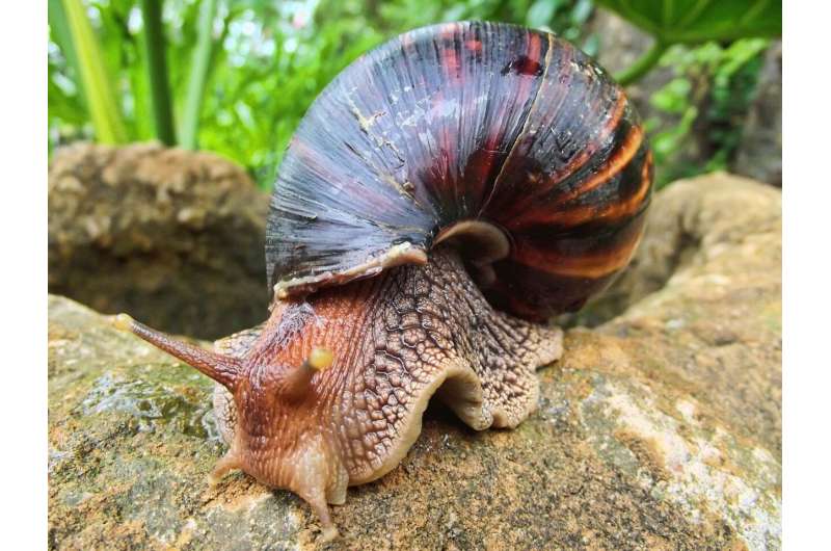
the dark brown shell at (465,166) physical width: 7.0 cm
